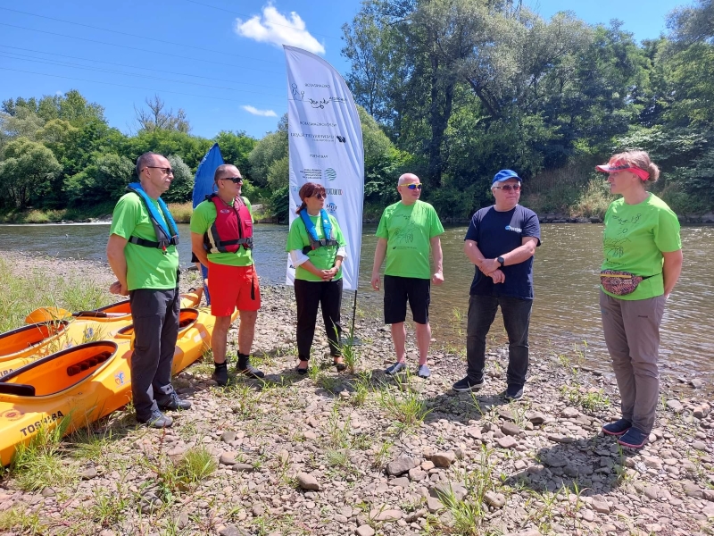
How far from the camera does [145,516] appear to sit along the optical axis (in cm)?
227

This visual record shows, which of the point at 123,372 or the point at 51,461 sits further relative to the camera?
the point at 123,372

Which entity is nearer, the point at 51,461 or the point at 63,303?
the point at 51,461

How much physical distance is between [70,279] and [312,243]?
7.66 metres

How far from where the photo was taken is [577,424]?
10.9ft

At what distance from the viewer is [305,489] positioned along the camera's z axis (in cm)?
252

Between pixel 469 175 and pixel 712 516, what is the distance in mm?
28320

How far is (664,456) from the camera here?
291cm

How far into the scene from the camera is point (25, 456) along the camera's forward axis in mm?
2645

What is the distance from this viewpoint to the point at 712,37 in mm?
23891

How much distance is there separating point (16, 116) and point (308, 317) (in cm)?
7455

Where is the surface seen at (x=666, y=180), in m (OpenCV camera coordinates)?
(16.17, -4.55, 23.03)

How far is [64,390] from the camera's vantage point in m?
3.03

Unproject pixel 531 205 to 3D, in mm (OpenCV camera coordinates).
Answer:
(10320, -3669, 26047)

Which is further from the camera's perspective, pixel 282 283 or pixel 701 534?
pixel 282 283

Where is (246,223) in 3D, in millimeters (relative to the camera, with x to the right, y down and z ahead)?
(-956, -383, 3818)

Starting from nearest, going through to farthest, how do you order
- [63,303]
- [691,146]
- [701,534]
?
[701,534] < [63,303] < [691,146]

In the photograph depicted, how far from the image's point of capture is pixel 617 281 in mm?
2875

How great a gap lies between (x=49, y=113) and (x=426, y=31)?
61.9 metres

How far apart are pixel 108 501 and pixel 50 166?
2083 inches

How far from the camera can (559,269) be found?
1098cm

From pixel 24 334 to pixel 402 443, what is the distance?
3872 mm

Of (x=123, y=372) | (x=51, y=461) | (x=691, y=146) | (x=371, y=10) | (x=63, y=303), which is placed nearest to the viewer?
(x=51, y=461)
